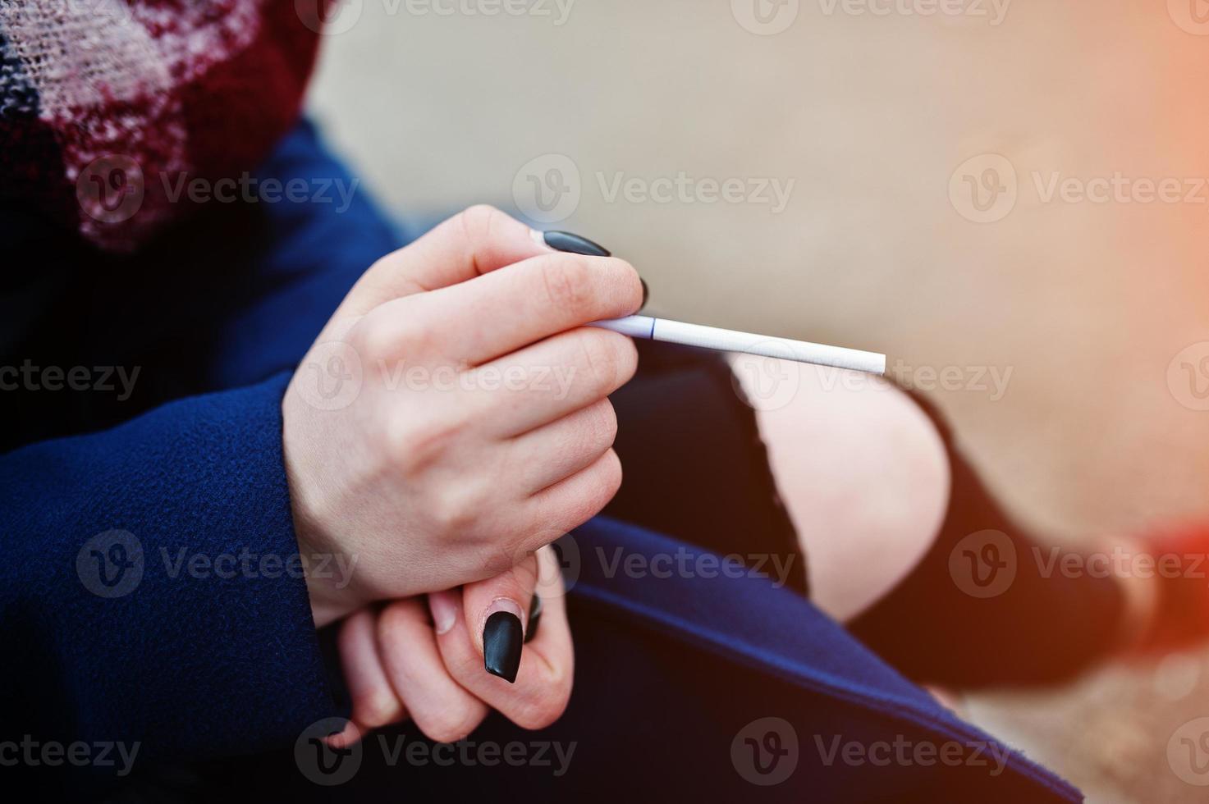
How far is the white cigarette paper at (744, 342) from me, looking through this camera (cm)?

about 17.3 centimetres

